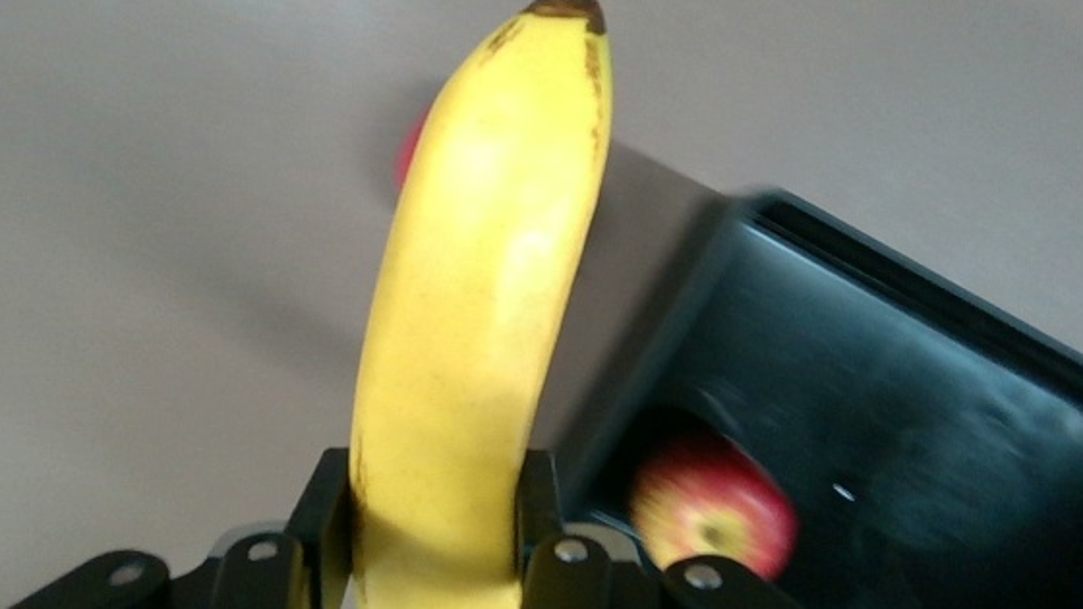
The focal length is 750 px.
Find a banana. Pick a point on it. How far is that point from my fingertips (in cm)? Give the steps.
Where the fingertips would meet: at (434, 517), depth ~ 16.4 cm
Banana: at (476, 323), depth ~ 13.0 cm
Ahead = object depth - fingertip depth = 13.0 - 16.4 = -3.4 cm
Right of the fingertips ~ 0.9 cm
Down from the fingertips ~ -4.7 cm
Total distance = sqrt(ahead**2 + right**2 + down**2) = sqrt((-3.4)**2 + 0.9**2 + (-4.7)**2) = 5.9 cm
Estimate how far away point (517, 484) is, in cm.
14.3
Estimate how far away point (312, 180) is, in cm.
40.8
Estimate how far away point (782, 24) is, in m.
0.379
